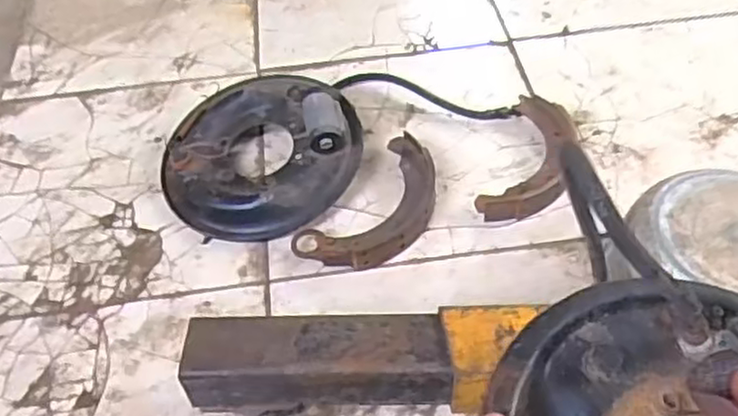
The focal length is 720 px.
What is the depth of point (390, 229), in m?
0.909
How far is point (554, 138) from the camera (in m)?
0.935
